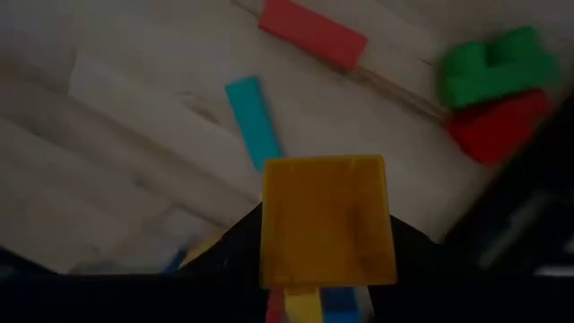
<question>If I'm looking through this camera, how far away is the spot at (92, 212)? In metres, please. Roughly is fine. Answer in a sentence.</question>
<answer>It's roughly 0.29 metres from the lens.</answer>
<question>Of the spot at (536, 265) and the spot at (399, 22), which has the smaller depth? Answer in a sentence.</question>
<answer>The spot at (399, 22) is closer to the camera.</answer>
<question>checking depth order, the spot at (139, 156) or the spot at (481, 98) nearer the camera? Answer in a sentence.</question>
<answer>The spot at (481, 98) sits closer.</answer>
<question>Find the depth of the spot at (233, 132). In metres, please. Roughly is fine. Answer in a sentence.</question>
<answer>Its depth is about 0.25 metres.</answer>
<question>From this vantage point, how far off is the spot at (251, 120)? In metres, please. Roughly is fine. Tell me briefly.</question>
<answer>Depth: 0.23 metres.</answer>
